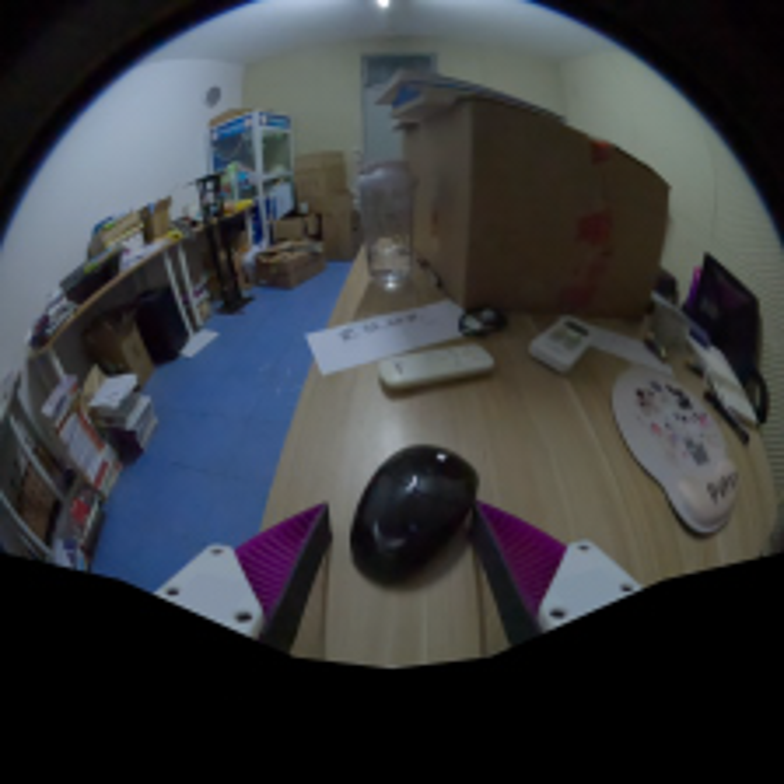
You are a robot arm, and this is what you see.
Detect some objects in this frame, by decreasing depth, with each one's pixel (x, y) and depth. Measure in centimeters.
cardboard box: [341, 225], 268.8 cm
cardboard box: [299, 225], 251.4 cm
cardboard box: [316, 176], 241.5 cm
cardboard box: [288, 264], 222.6 cm
black computer mouse: [481, 320], 38.3 cm
white paper sheet: [617, 344], 37.2 cm
white paper sheet: [362, 341], 37.0 cm
clear plastic bottle: [386, 187], 36.8 cm
white remote control: [558, 348], 32.6 cm
cardboard box: [516, 208], 31.4 cm
white remote control: [418, 369], 30.3 cm
black computer mouse: [418, 498], 15.9 cm

